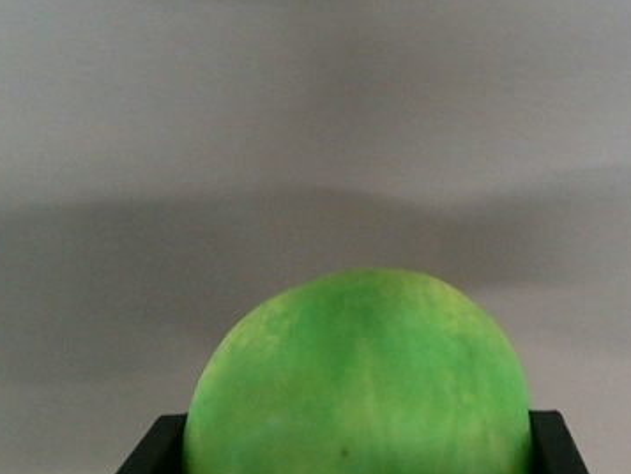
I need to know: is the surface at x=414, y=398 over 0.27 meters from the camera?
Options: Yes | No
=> No
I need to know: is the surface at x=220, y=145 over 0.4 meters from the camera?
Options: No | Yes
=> No
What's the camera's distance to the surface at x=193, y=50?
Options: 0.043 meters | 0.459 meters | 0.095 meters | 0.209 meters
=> 0.209 meters
